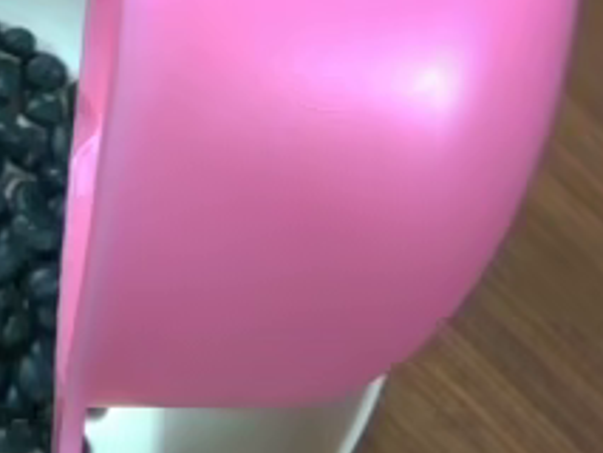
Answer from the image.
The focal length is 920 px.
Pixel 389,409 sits 0.274 metres from the camera.
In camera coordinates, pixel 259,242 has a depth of 0.074 metres.
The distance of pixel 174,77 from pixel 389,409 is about 0.217 metres.
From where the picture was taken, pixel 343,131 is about 0.073 metres away.
